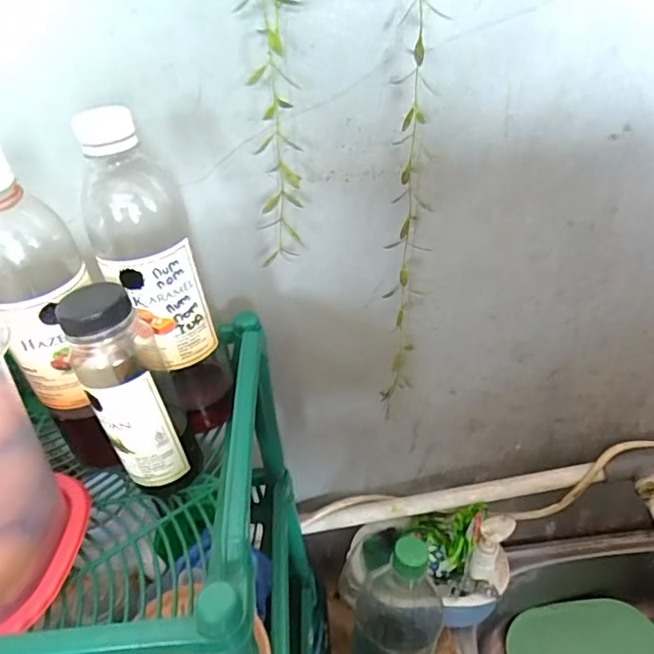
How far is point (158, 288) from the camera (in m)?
0.353
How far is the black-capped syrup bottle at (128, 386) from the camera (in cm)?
35.6
